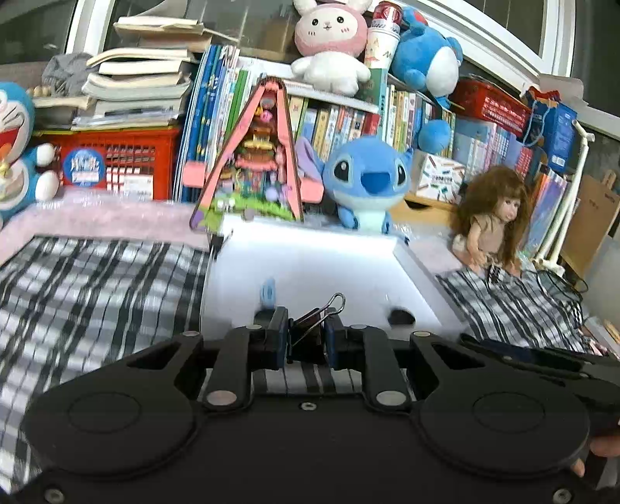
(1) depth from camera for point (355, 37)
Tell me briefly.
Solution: Maybe 19.6 inches.
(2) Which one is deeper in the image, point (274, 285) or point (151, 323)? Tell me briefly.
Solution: Point (274, 285), it's more distant.
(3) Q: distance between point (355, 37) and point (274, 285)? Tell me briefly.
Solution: 21.1 inches
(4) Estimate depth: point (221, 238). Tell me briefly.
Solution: It's 14.0 inches away.
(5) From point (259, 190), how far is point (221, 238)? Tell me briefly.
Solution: Somewhere around 4.6 inches.
